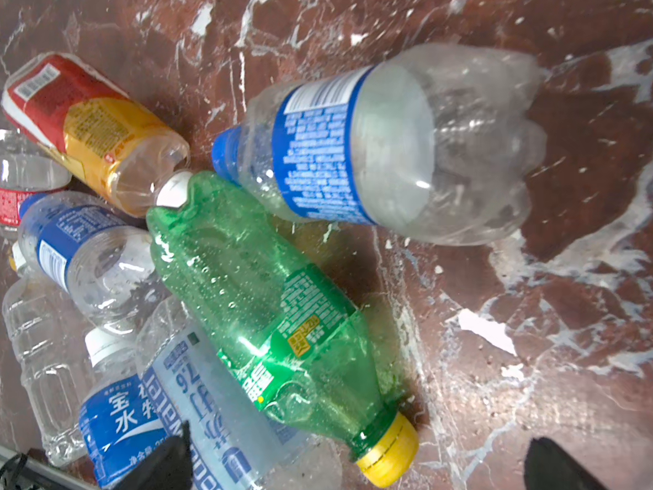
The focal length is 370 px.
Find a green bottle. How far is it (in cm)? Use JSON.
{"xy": [284, 326], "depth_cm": 15.7}
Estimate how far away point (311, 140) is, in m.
0.132
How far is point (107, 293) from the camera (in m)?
0.217
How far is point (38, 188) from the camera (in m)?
0.299
